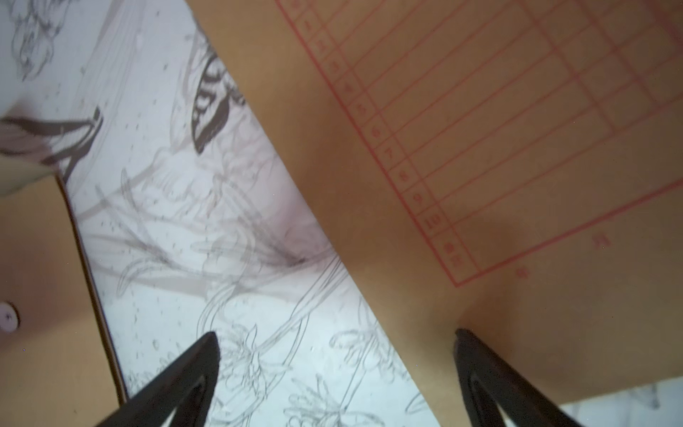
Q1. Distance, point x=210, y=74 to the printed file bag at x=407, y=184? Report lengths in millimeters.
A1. 109

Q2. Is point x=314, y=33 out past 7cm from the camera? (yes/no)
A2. Yes.

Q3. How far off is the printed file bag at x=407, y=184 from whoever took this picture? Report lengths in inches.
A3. 3.8

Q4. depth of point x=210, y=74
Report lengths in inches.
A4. 4.7

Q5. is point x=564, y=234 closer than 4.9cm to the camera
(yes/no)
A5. No.

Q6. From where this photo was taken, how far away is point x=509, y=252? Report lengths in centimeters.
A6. 8.8

